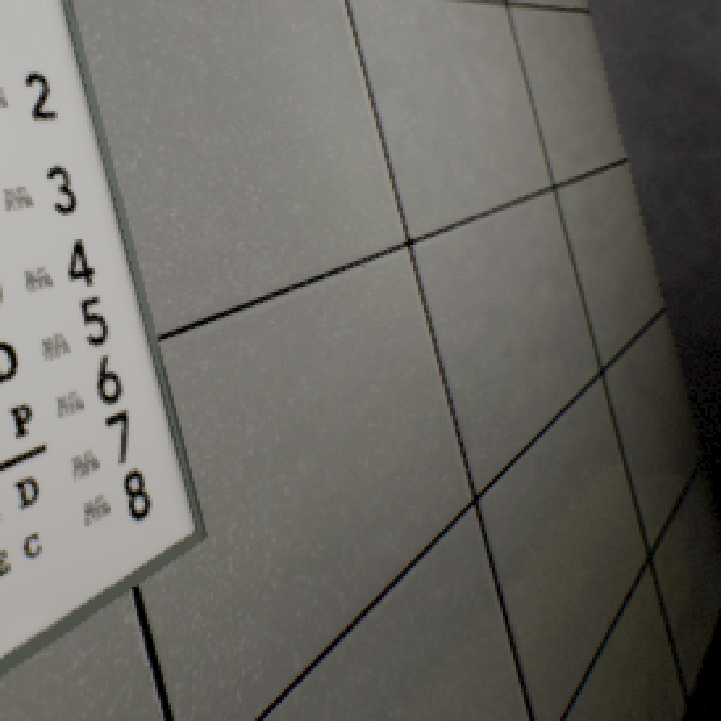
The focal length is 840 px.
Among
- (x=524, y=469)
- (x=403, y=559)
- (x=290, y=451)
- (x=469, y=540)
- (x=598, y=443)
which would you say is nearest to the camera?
(x=290, y=451)

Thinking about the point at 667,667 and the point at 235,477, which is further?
the point at 667,667

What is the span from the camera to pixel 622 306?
2.58 m

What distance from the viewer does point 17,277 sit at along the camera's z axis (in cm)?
84

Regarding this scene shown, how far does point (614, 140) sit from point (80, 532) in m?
2.33

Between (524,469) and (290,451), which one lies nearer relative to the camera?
(290,451)

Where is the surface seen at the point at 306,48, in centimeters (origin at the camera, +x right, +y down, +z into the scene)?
(-9, -53, 137)

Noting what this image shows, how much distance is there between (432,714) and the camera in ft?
4.82

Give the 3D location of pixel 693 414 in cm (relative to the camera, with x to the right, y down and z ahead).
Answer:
(101, 14, 300)

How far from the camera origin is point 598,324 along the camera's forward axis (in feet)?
7.84

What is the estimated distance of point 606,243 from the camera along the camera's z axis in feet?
8.36

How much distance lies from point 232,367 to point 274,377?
0.09 m

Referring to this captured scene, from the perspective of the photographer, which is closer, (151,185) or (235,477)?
(151,185)

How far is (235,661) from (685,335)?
2.22 metres

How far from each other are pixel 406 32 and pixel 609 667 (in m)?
1.45

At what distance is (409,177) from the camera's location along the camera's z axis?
1.62 metres

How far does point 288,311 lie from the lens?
125cm

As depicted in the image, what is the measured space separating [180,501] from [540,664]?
1047 millimetres

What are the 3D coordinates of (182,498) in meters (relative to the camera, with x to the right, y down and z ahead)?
(-0.22, 0.16, 1.02)

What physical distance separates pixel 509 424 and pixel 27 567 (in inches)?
46.9

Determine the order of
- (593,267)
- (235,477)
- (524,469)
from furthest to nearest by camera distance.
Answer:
(593,267)
(524,469)
(235,477)

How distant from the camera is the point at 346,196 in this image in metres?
1.42

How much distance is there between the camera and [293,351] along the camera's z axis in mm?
1254
